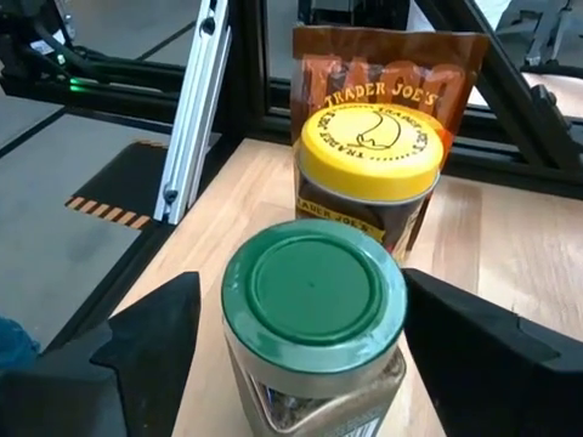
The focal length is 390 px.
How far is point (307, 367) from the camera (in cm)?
8.2
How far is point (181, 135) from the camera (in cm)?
26.4
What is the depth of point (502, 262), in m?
0.23
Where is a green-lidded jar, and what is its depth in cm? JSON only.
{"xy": [312, 302], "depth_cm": 9.2}
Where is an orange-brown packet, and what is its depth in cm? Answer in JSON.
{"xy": [389, 67], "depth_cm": 17.1}
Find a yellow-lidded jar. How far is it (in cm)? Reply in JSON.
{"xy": [369, 153], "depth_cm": 12.5}
